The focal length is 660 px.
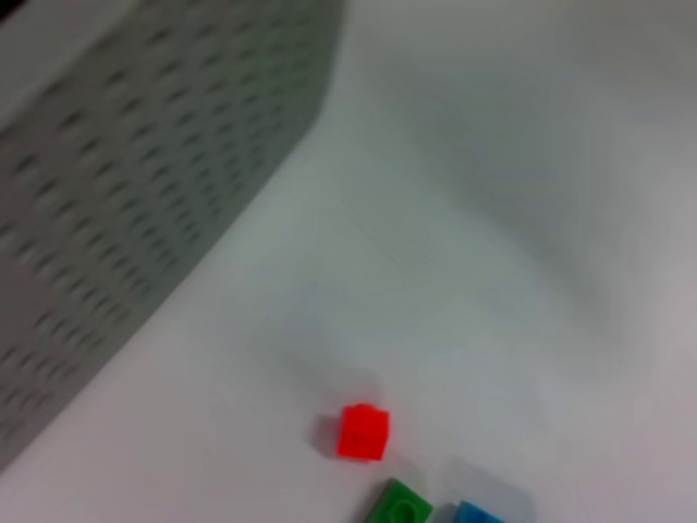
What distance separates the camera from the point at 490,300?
245mm

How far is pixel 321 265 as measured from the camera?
0.24m

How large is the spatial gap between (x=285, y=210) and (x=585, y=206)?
0.375 feet

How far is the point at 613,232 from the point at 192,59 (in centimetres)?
18.6

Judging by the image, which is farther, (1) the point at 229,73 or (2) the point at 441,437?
(2) the point at 441,437

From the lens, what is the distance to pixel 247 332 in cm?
23.6

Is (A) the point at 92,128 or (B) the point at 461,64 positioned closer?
(A) the point at 92,128

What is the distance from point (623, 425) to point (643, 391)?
0.01 metres

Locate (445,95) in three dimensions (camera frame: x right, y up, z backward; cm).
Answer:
(4.1, 6.7, -26.2)

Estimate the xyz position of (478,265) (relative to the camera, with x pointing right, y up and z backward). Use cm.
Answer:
(5.1, 0.0, -24.8)

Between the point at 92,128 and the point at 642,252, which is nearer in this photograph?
the point at 92,128

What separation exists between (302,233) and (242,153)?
6.1cm

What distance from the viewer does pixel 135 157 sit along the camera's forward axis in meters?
0.14

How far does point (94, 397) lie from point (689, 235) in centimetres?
22.6

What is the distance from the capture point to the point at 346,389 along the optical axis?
0.769 ft

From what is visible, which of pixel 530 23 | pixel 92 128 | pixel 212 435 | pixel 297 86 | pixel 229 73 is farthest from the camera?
pixel 530 23

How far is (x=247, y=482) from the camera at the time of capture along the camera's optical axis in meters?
0.23

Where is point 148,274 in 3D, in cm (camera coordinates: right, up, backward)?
(-5.5, -0.2, -19.0)

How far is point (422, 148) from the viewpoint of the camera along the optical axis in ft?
0.84

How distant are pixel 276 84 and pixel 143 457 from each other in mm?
132

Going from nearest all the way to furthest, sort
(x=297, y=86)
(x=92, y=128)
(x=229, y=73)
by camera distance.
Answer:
(x=92, y=128) → (x=229, y=73) → (x=297, y=86)

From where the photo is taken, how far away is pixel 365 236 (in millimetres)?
247

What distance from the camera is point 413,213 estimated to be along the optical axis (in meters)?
0.25
